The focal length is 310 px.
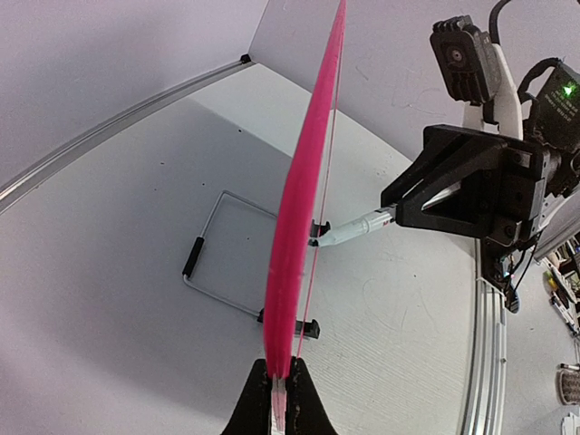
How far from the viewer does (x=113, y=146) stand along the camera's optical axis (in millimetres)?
418

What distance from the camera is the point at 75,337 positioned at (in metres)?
0.25

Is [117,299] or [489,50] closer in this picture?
[489,50]

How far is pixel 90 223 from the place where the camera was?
333 mm

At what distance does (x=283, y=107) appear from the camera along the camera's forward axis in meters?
0.66

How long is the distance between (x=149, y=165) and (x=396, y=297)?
42.5 centimetres

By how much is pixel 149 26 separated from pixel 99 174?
0.26 meters

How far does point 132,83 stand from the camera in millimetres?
471

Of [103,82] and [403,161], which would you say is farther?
[403,161]

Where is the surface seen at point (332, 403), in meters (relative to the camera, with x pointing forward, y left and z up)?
(0.311, -0.058, -0.224)

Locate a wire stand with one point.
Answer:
(193, 256)

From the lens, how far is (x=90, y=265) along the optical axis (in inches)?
11.94

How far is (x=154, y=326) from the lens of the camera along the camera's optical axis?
0.29 m

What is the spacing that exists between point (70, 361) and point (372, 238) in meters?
0.47

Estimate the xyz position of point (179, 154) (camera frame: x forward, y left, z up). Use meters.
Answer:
(0.458, 0.160, 0.090)

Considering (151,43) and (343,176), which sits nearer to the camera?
(151,43)

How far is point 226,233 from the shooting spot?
40.4cm

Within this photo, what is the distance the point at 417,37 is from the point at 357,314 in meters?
0.61
